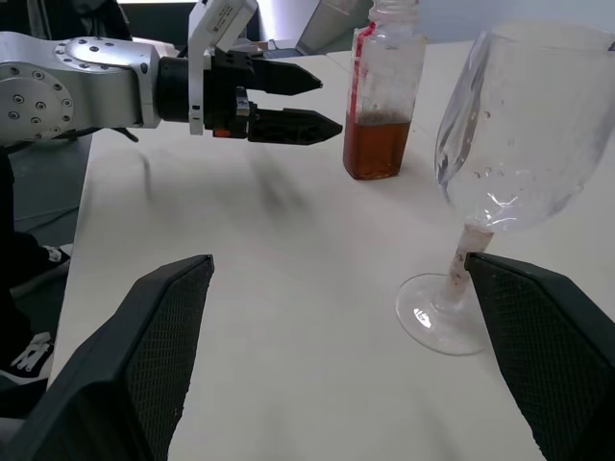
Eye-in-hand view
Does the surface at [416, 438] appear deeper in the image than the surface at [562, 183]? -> yes
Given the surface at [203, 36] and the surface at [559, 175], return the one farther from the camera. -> the surface at [203, 36]
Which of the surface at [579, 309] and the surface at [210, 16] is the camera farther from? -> the surface at [210, 16]
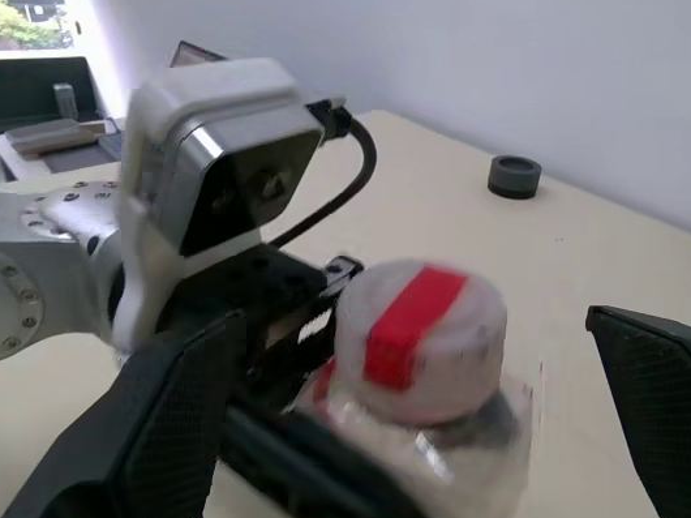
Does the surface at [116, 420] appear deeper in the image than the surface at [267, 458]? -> no
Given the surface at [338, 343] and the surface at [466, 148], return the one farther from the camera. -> the surface at [466, 148]
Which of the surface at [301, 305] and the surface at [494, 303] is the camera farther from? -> the surface at [301, 305]
